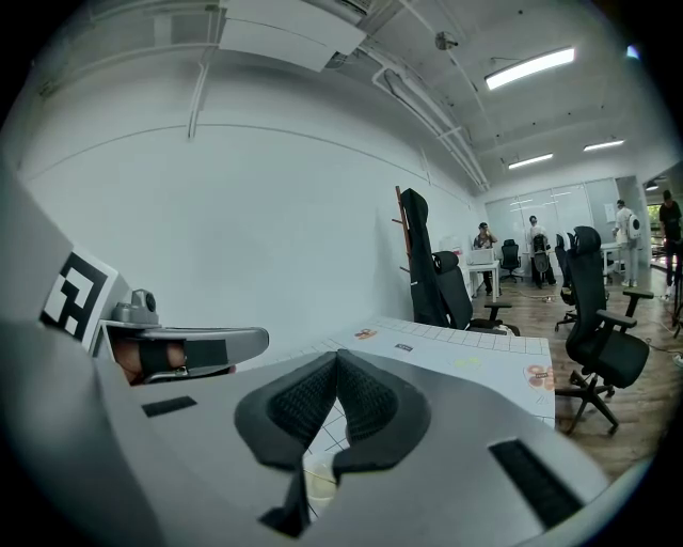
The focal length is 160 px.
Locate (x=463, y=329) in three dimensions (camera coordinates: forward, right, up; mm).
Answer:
(1031, 941, -456)

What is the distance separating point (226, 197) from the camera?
68.2 centimetres

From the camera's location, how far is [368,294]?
3.774 ft

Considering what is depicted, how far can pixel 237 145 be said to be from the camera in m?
0.70

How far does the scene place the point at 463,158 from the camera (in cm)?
212.3

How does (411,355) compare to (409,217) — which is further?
(409,217)

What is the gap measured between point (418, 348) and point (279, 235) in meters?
0.89

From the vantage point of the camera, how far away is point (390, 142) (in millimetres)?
1539

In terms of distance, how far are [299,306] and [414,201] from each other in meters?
1.07

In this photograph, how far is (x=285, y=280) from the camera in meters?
0.83

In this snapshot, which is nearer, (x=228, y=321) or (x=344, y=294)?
(x=228, y=321)

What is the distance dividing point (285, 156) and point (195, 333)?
3.683ft

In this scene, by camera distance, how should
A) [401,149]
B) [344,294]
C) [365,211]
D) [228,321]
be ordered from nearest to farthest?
[228,321]
[344,294]
[365,211]
[401,149]

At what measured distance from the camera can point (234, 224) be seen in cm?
70.4

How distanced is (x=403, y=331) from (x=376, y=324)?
0.697ft

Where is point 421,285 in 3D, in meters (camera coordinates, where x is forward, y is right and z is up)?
(1.071, 0.561, -0.108)

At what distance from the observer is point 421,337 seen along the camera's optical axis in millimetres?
735

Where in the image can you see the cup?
[319, 484]
